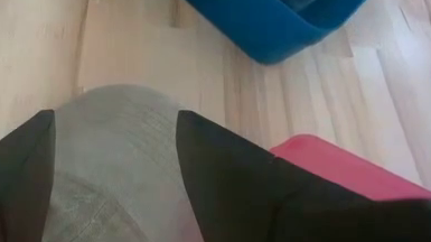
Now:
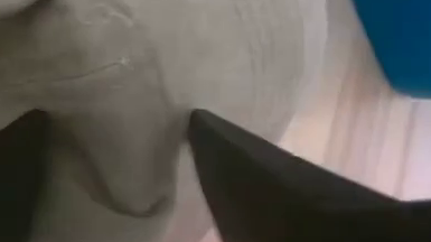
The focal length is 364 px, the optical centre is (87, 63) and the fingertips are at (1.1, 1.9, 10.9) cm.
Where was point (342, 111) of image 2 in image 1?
[228, 83]
